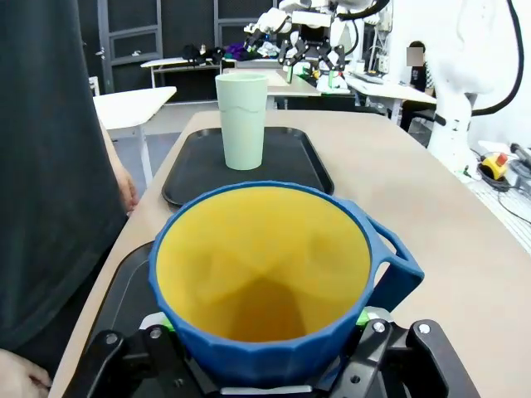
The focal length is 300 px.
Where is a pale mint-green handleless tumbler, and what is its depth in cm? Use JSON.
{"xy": [242, 91], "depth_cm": 44.3}
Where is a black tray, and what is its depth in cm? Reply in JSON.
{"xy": [292, 161], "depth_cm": 55.9}
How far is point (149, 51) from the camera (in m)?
4.08
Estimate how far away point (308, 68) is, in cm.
229.2
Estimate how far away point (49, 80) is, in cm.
24.4
